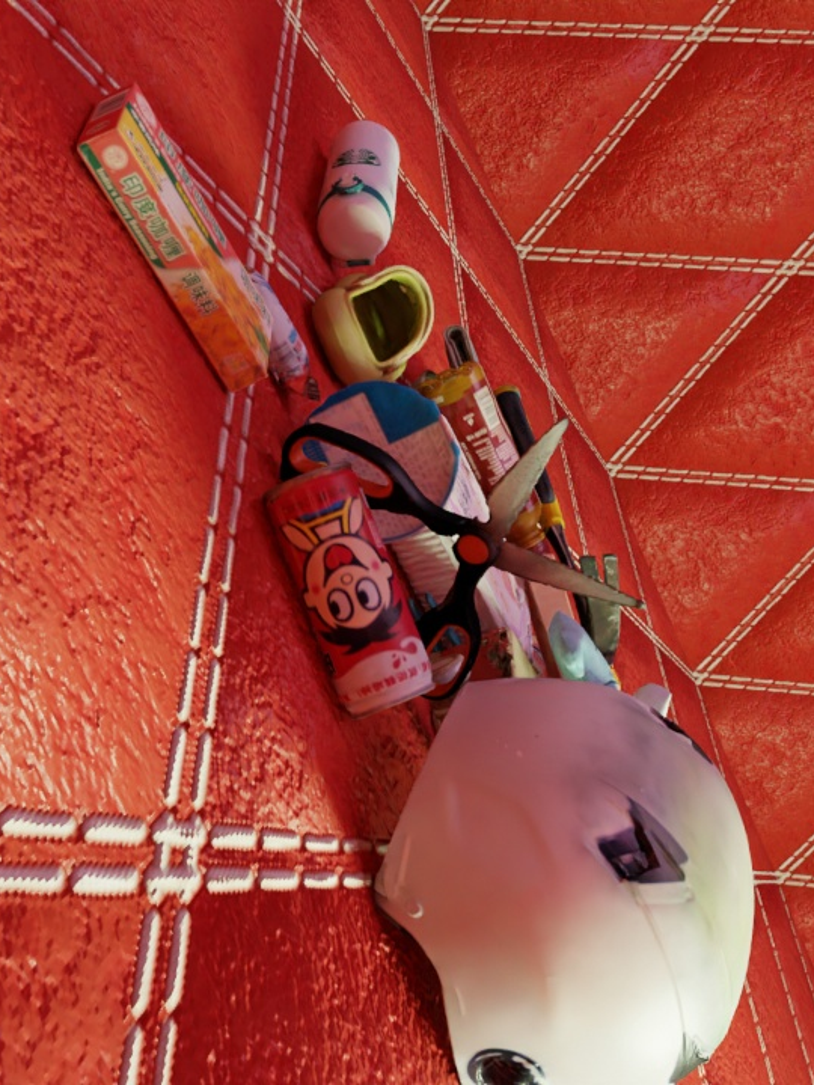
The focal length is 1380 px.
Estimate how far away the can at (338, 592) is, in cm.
75.4
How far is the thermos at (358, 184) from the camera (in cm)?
120.4
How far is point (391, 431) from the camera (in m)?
0.83
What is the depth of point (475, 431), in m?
1.24
